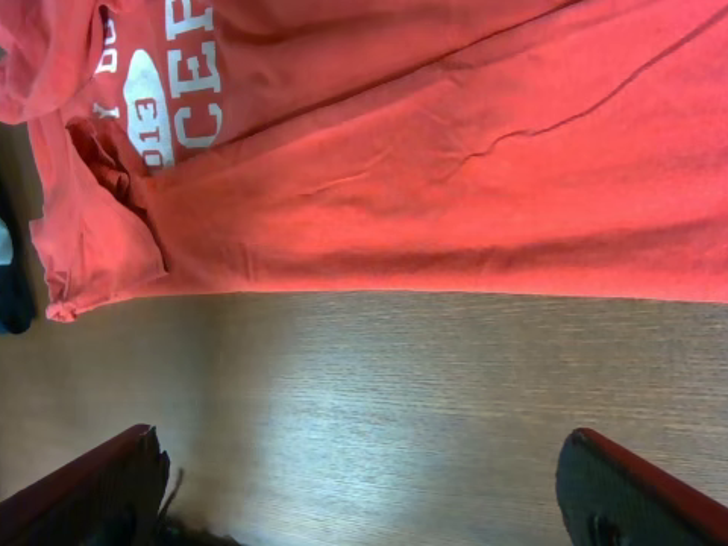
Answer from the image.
The TCP reaches the T-shirt at <519, 146> after a tool-frame translation of seven centimetres right, three centimetres up and seventeen centimetres forward.
